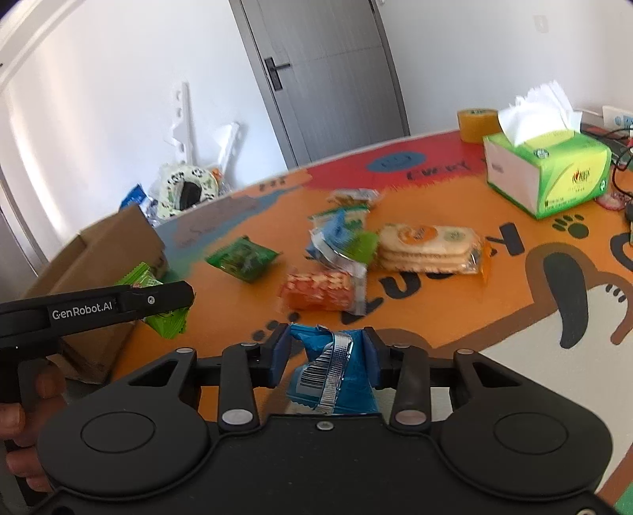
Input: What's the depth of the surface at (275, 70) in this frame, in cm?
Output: about 151.2 cm
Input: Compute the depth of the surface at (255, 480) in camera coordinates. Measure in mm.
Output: about 39 mm
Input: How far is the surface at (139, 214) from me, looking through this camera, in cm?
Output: about 30.3 cm
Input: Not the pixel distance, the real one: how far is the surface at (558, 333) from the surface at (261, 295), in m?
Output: about 0.233 m
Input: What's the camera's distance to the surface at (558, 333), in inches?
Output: about 5.4 in
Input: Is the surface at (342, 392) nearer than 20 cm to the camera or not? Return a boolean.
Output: true
